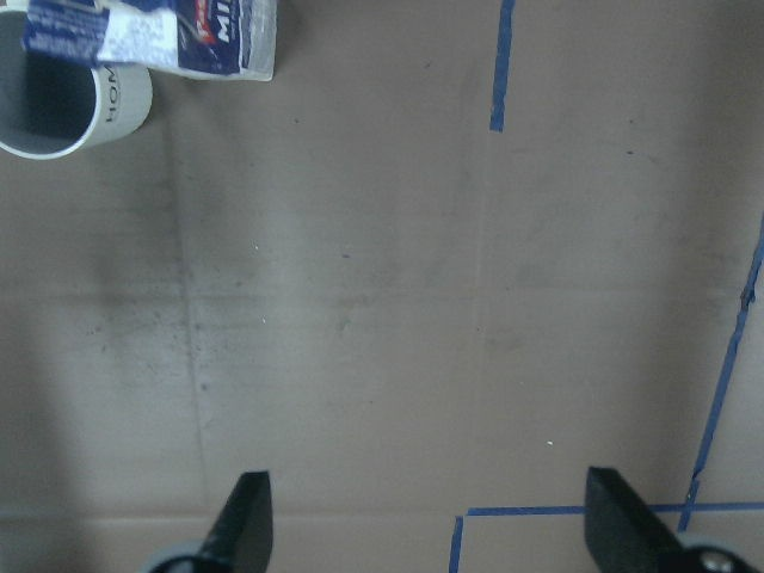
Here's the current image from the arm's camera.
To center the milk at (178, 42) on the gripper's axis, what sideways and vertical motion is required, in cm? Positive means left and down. 9.9, -15.3
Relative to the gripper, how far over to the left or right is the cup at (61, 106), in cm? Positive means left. 24.5
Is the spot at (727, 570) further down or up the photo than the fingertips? down
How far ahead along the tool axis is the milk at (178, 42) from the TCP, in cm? 8.7
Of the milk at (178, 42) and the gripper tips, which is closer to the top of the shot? the milk at (178, 42)
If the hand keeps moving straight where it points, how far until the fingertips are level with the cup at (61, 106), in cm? 24.9
